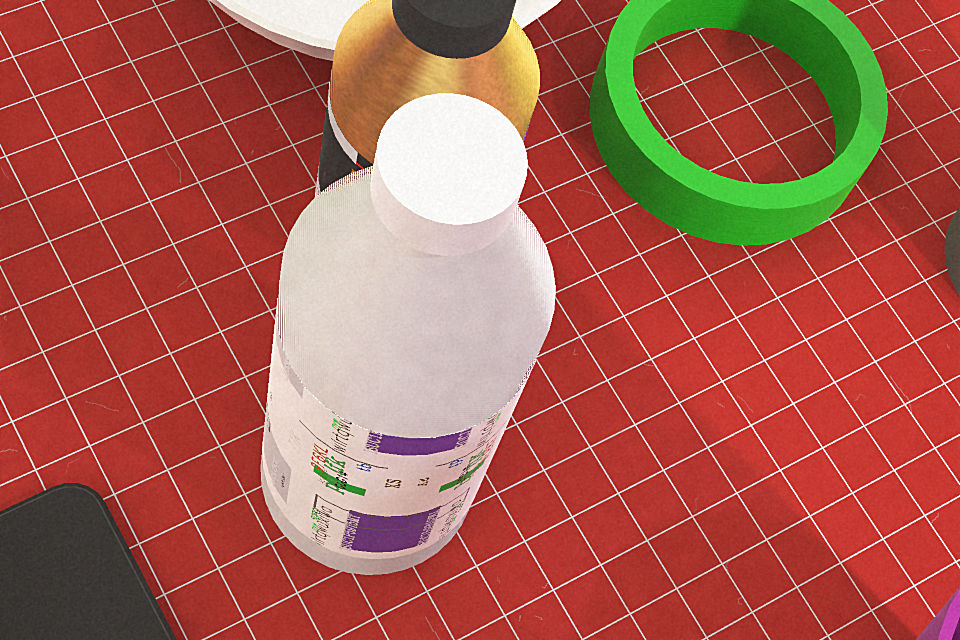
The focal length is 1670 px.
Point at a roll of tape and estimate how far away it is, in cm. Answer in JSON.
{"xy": [704, 191], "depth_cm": 51.5}
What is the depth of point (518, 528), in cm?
48.3
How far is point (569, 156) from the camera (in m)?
0.542
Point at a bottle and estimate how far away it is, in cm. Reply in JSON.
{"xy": [403, 339], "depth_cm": 35.1}
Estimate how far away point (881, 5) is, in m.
0.589
